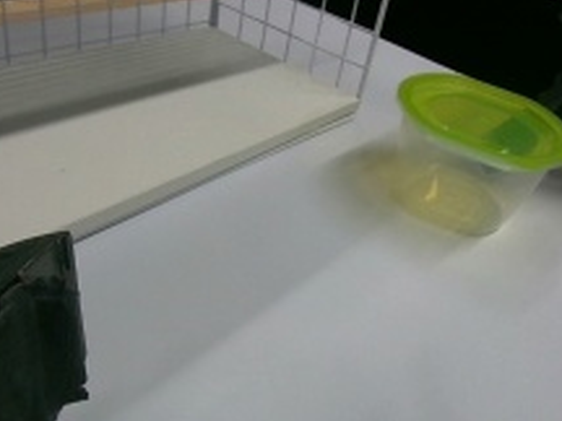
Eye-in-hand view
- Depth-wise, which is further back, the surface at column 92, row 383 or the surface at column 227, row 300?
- the surface at column 227, row 300
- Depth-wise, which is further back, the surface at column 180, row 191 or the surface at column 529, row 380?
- the surface at column 180, row 191
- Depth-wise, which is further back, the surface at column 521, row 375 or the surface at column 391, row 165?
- the surface at column 391, row 165
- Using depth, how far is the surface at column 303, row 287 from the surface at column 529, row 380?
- approx. 110 millimeters
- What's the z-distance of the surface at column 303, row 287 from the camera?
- approx. 266 millimeters
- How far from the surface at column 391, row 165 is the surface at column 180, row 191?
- approx. 149 millimeters
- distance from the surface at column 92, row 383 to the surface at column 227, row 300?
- approx. 68 millimeters
